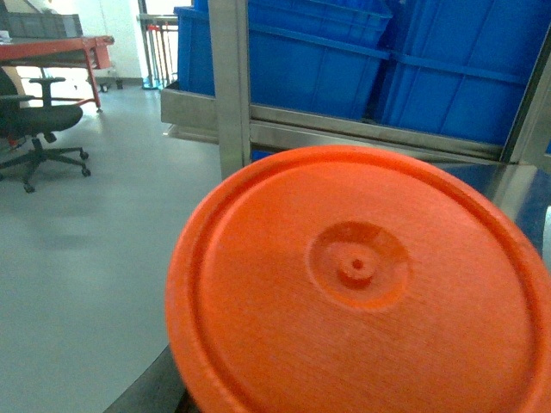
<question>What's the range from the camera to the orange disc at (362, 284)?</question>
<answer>8.1 cm</answer>
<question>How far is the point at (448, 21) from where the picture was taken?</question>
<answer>69.4 cm</answer>
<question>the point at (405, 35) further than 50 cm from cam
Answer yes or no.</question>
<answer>Yes</answer>
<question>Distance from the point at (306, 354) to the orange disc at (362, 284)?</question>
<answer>2.1 cm</answer>
